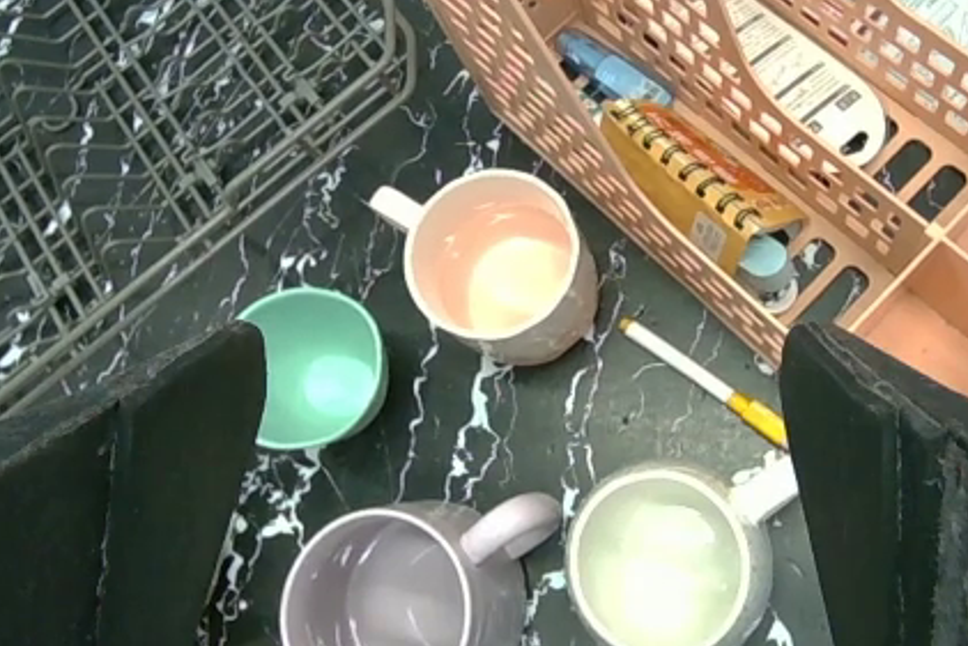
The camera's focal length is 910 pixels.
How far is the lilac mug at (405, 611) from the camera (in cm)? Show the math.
Real size: about 11.8 cm
Edge pixels: (280, 620), (526, 604)
Size in the image = sqrt((526 - 280)^2 + (620 - 604)^2) = 247 px
Distance = focal length * real size / size in the image = 910 * 11.8 / 247 = 43.5 cm
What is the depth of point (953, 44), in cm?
43.3
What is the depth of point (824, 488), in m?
0.128
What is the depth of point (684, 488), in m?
0.395
